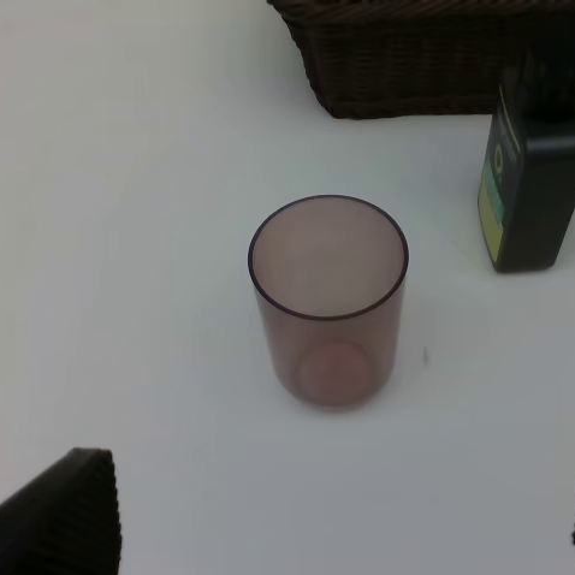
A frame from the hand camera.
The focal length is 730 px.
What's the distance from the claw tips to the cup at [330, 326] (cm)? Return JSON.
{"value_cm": 19.1}

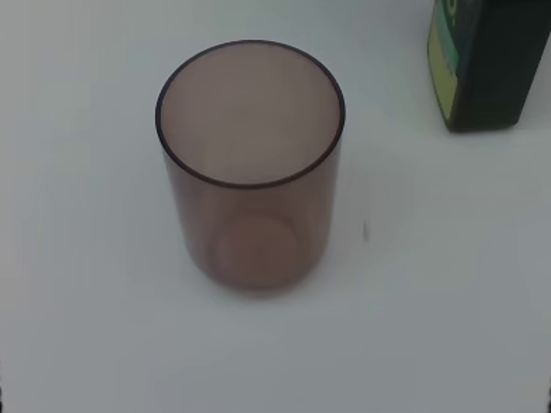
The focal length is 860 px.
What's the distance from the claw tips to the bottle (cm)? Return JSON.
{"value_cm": 26.4}

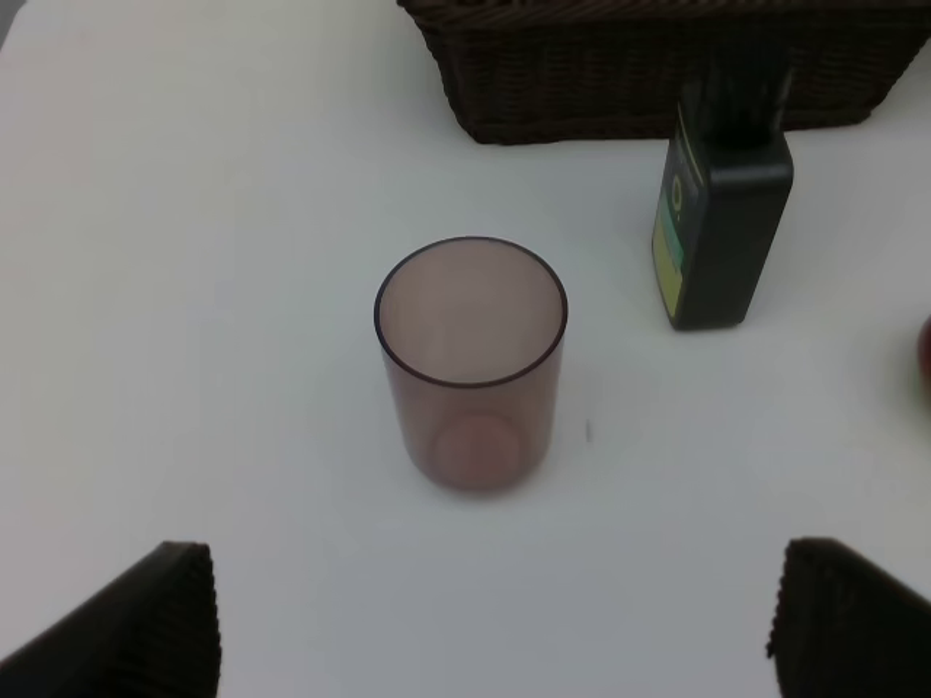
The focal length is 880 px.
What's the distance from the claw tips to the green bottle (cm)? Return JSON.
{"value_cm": 28.4}

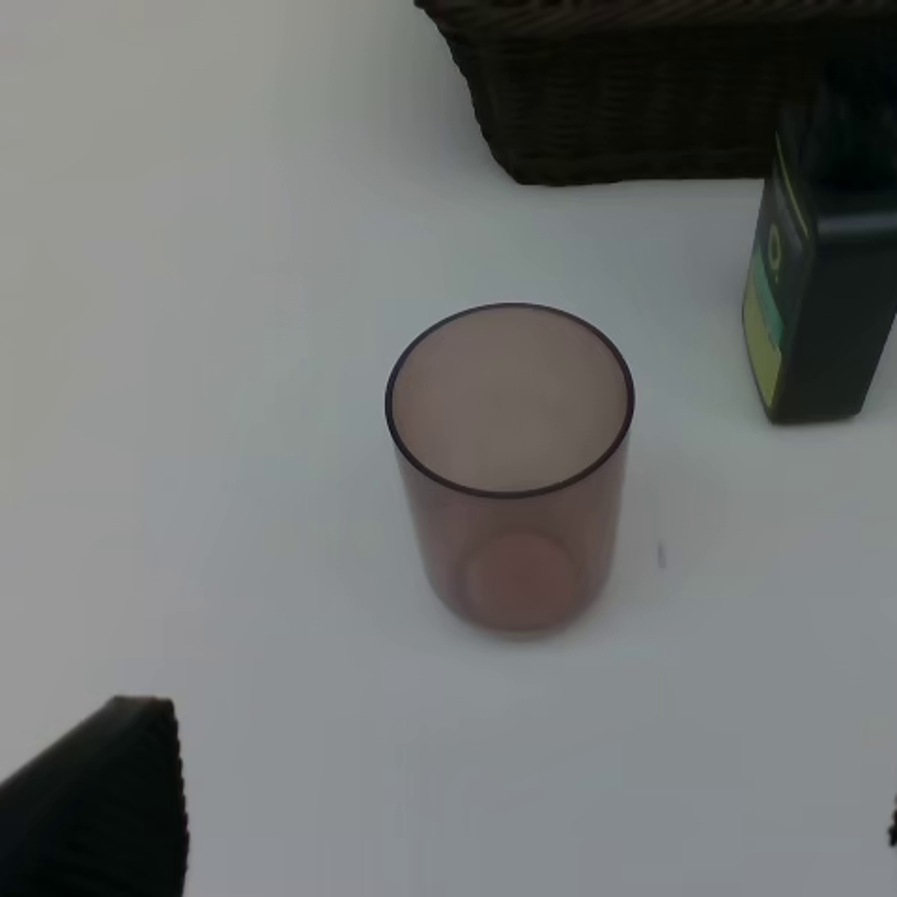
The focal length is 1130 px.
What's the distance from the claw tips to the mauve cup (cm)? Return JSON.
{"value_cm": 25.9}

